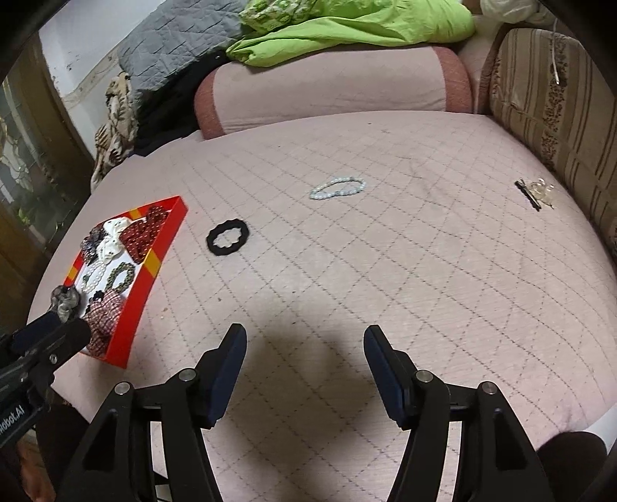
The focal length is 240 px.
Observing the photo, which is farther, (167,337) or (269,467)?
(167,337)

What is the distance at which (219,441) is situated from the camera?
0.475 ft

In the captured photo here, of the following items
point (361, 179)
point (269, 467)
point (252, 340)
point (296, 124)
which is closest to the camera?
point (269, 467)

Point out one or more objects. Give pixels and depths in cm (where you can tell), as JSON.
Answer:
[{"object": "clear ornament", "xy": [534, 192]}, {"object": "red tray", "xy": [154, 267], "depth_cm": 26.3}, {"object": "pale bead bracelet", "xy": [338, 187]}, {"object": "black hair tie", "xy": [228, 236]}]

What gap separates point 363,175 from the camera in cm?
30.7

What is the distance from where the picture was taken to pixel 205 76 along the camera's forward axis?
508 millimetres

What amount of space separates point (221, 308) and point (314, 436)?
145mm

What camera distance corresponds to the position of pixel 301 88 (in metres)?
0.475

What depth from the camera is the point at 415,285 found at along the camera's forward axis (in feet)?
0.641

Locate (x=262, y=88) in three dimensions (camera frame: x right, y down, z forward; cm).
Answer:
(-11.1, -46.2, 48.1)

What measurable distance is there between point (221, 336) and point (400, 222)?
0.218 metres

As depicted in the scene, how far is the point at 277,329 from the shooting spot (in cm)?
19.7

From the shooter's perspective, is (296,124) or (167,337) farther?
(296,124)

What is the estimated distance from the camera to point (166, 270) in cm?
27.2

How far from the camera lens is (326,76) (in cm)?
44.5

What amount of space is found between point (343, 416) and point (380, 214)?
0.687 feet

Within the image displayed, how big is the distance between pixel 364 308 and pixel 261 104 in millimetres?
586

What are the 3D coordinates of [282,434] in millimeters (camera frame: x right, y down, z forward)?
(-17, 124, 144)
